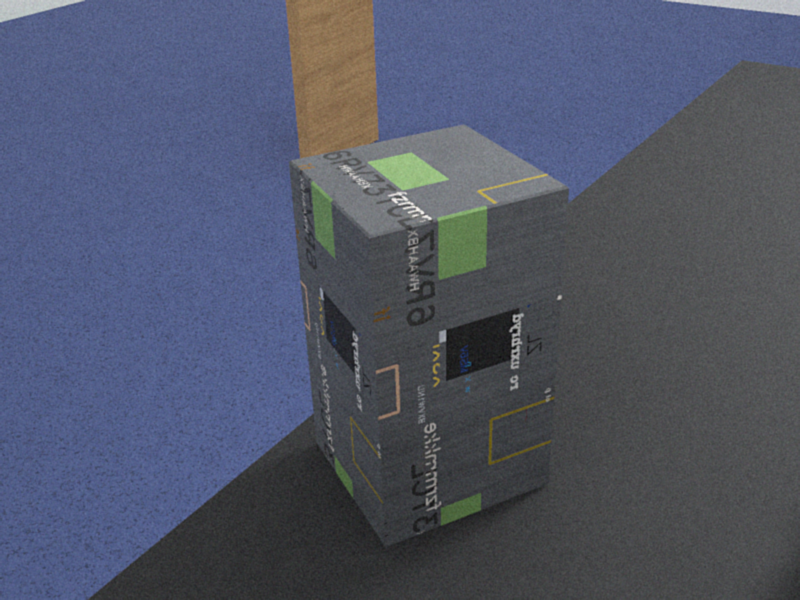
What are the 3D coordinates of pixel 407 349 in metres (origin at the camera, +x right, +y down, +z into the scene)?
(0.003, 0.017, 0.311)

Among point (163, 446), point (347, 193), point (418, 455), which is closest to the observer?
point (347, 193)

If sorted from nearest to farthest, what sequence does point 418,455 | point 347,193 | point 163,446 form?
1. point 347,193
2. point 418,455
3. point 163,446

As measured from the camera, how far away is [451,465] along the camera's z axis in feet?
1.142

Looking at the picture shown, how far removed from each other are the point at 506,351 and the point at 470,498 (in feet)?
0.221

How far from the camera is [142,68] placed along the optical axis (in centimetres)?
381.0

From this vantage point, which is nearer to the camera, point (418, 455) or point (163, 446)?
point (418, 455)

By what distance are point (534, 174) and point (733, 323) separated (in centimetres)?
21.5

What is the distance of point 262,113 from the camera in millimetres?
3284

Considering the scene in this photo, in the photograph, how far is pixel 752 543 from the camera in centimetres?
35.0

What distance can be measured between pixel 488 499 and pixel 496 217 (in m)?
0.126

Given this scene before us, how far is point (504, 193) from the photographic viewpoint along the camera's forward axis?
30.7 centimetres

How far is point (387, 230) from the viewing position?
0.286 m

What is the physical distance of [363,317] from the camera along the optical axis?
30.7 cm

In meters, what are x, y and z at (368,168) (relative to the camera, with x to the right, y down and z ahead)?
(-0.011, -0.047, 0.329)

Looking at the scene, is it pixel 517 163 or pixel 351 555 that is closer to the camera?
pixel 517 163

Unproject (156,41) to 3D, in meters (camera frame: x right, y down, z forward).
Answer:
(-1.113, -1.182, 4.170)

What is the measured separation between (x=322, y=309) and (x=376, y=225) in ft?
0.223

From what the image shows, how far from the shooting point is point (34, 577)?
144.0 centimetres

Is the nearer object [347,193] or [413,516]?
[347,193]

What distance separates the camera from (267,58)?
3882 millimetres

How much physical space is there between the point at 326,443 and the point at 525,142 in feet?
8.773

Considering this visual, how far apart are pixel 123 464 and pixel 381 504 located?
1431 mm
